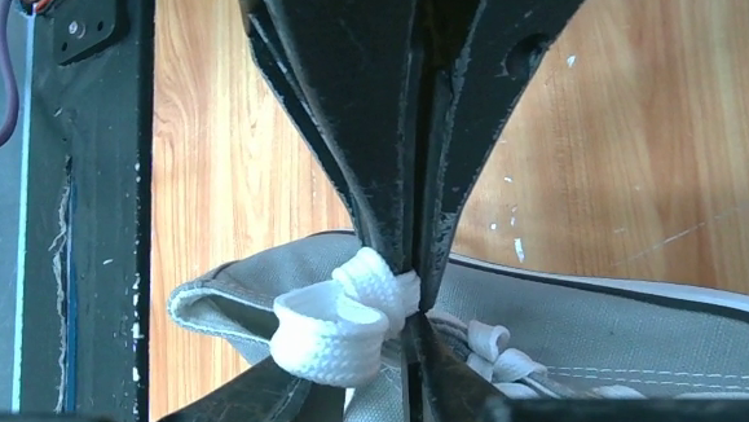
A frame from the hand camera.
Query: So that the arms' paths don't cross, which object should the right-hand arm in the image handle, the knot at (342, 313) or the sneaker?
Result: the sneaker
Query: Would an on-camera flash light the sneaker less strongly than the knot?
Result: yes
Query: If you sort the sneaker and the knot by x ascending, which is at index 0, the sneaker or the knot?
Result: the knot
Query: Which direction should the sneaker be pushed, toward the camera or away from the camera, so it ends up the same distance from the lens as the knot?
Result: toward the camera
